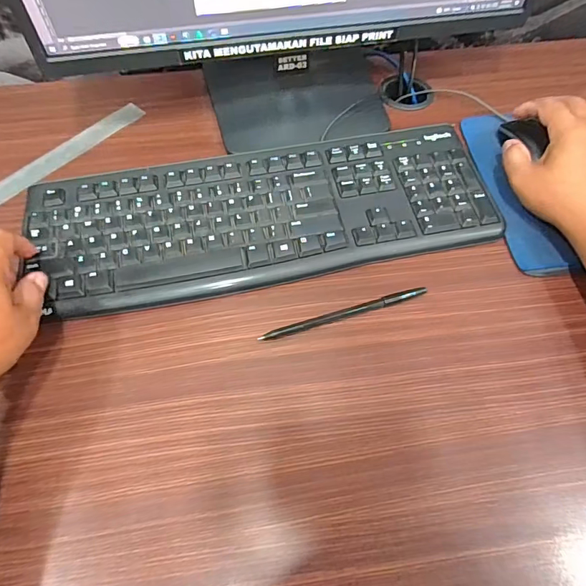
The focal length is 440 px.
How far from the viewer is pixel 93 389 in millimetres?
347

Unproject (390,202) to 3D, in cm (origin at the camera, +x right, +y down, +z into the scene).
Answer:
(9.4, -8.7, 41.7)

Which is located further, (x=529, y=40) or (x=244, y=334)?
(x=529, y=40)

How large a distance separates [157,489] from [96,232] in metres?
0.228

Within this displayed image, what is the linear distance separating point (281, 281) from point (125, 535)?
0.731 ft

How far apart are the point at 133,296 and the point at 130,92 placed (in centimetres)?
29.9

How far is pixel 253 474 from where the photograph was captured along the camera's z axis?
0.313m

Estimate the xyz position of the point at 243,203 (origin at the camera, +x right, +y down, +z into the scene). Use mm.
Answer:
(-47, -85, 413)

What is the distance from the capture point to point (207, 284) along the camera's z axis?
381 mm

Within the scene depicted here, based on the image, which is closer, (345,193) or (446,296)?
(446,296)

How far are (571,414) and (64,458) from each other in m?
0.385

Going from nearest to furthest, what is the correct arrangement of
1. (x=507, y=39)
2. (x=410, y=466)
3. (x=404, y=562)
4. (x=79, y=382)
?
(x=404, y=562) → (x=410, y=466) → (x=79, y=382) → (x=507, y=39)

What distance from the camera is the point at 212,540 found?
0.962 feet

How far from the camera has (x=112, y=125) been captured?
496mm

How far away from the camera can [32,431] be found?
32.9 centimetres

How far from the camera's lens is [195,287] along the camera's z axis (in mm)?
380

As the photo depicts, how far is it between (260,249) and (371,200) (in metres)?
0.119

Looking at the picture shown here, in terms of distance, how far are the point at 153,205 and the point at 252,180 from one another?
0.097 m

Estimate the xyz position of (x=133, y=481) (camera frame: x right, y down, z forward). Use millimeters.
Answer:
(-114, 135, 312)

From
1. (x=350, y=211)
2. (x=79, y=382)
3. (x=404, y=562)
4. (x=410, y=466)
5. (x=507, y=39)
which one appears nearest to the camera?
(x=404, y=562)

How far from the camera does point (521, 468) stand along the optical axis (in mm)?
320

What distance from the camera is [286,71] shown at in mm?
509

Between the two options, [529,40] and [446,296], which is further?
[529,40]
